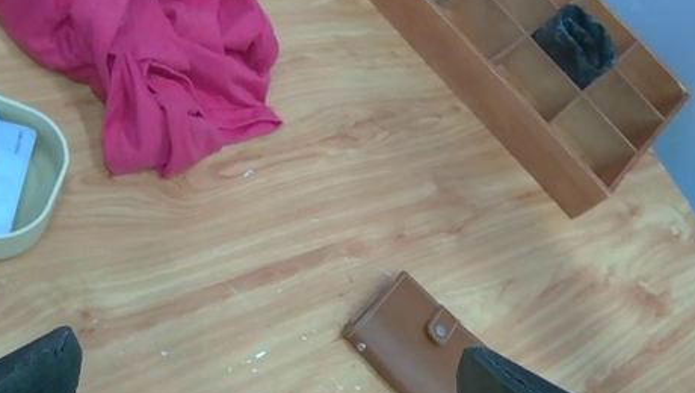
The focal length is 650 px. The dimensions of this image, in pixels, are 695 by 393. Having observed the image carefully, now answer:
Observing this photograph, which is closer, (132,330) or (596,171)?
(132,330)

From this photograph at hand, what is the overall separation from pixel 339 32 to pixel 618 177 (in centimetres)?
31.2

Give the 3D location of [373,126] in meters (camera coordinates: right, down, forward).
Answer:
(0.022, -0.065, 0.629)

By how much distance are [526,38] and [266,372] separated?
1.523 feet

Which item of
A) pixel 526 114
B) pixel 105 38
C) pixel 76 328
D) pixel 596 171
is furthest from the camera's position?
pixel 596 171

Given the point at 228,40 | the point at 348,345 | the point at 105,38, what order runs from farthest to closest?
the point at 228,40, the point at 348,345, the point at 105,38

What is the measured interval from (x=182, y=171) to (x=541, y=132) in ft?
1.189

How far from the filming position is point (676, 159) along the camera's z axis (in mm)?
871

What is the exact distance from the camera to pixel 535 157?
0.687 metres

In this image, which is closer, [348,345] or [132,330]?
[132,330]

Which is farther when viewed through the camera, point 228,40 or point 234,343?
point 228,40

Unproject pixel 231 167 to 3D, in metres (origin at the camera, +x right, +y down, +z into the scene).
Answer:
(-0.095, -0.024, 0.528)

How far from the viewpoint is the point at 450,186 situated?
63.6cm

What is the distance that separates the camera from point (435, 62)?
0.705 metres

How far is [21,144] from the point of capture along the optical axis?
0.418m

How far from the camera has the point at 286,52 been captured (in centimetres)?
62.1

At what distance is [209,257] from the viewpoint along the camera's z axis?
478 millimetres

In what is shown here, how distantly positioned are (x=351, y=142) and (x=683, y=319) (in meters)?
0.397

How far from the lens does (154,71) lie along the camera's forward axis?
1.614 feet

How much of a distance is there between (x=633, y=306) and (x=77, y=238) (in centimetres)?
53.3

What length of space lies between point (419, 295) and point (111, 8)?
0.317 metres

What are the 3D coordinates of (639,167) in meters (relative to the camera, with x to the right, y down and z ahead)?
(0.333, -0.031, 0.800)

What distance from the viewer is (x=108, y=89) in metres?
0.462
